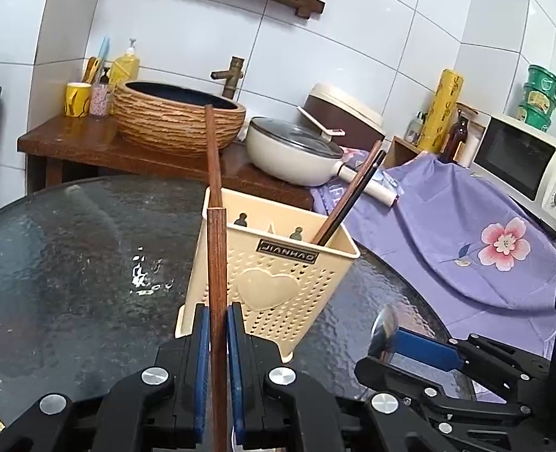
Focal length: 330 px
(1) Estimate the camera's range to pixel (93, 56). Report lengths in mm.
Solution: about 927mm
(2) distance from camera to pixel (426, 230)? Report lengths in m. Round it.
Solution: about 0.90m
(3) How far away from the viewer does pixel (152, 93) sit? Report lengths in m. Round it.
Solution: about 0.96m
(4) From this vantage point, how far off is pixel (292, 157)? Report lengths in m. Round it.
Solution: about 0.83m
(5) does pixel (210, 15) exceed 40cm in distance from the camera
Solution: yes
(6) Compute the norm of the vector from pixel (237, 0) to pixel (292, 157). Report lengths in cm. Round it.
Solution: about 65cm
